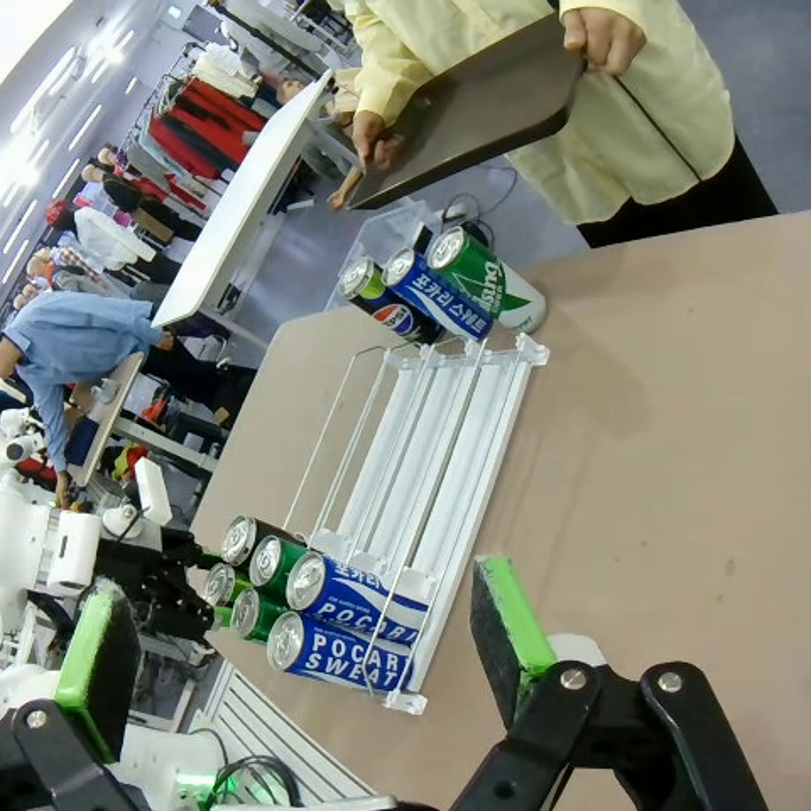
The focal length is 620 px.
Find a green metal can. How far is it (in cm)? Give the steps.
Location: (274, 556)
Edges: (263, 590), (285, 539)
Size in the image = sqrt((285 - 263)^2 + (590 - 539)^2) = 56 px
Actual size: about 5.3 cm
Depth = focal length * actual size / size in the image = 620 * 5.3 / 56 = 58.7 cm
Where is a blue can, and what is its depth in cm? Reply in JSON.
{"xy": [313, 649], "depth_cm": 48.9}
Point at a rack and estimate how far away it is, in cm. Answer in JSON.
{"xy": [406, 519], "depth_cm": 65.5}
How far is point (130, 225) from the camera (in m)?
4.103
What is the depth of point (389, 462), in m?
0.724
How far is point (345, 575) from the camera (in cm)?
51.6
